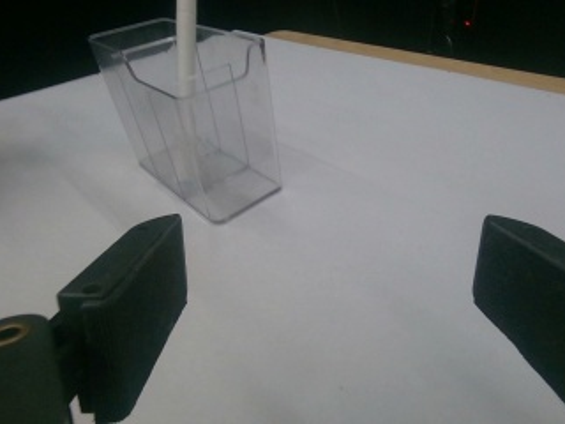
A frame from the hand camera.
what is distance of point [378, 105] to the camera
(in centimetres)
37.4 cm

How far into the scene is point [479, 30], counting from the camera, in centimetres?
192.2 cm

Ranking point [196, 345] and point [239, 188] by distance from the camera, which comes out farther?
point [239, 188]

